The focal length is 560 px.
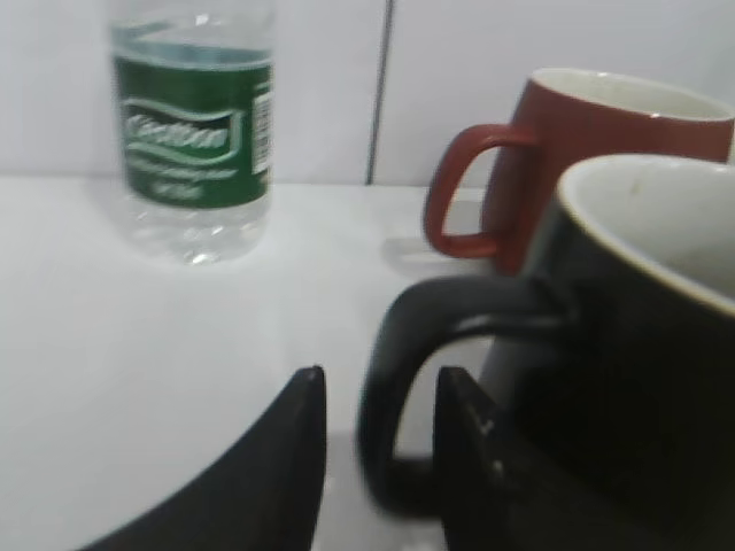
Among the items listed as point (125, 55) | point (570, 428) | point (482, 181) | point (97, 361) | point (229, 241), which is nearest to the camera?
point (570, 428)

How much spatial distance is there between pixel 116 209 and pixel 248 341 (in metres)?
0.118

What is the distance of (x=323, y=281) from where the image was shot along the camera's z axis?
23.3cm

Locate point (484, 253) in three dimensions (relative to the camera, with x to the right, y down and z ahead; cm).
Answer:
(4.9, -0.1, 24.1)

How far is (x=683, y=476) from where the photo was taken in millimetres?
86

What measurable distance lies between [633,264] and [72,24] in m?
0.269

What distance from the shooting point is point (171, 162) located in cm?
20.9

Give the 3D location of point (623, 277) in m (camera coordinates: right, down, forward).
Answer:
(0.041, 0.004, 0.091)

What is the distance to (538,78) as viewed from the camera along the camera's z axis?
240mm

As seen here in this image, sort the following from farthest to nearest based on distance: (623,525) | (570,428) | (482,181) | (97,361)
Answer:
(482,181) → (97,361) → (570,428) → (623,525)

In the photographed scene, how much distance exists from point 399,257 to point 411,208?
59mm

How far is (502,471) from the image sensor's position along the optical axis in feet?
0.260

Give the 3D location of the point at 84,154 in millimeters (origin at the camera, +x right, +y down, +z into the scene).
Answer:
(-144, -51, 290)

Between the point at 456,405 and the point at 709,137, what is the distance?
0.159 metres

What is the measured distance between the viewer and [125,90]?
0.203 m

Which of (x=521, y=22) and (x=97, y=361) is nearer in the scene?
(x=97, y=361)

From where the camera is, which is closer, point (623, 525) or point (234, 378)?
point (623, 525)

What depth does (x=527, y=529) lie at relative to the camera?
6.5 centimetres

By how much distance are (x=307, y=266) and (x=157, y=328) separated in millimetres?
69

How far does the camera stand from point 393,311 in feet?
0.339

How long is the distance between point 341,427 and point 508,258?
11.3cm

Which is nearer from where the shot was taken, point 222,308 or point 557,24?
point 222,308

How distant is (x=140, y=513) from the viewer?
0.133 meters
